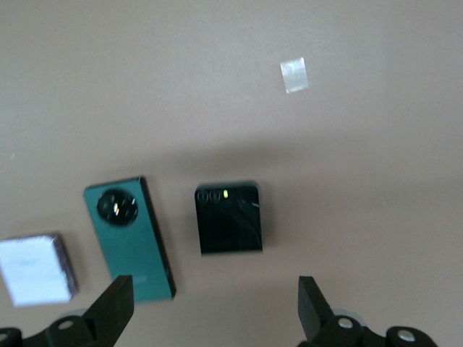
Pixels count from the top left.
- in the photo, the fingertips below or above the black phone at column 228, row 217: Below
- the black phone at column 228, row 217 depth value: 31.1 cm
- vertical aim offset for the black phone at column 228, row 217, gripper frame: 0.4 cm up
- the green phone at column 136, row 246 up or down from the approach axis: Down
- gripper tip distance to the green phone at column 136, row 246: 19.6 cm
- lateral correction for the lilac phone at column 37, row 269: Left
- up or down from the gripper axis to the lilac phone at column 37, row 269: Down
